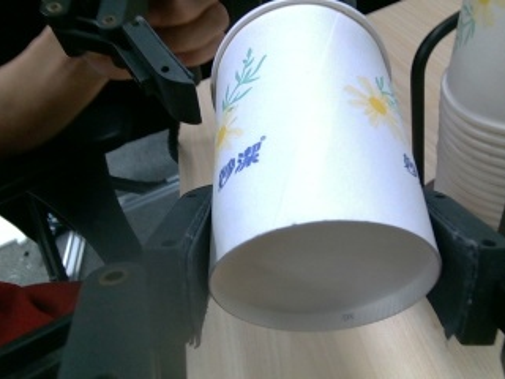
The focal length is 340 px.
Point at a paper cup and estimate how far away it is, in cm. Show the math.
Location: (325, 264)
Edge pixels: (216, 165), (412, 165)
Apparent size = 412 - 216 = 196 px
Actual size ≈ 4.1 cm
Distance from the camera = focal length × actual size / apparent size = 340 × 4.1 / 196 = 7.1 cm
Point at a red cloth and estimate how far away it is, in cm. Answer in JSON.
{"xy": [0, 308], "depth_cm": 31.3}
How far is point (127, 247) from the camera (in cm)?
54.5
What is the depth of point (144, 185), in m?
1.331
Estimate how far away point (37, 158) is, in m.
0.391
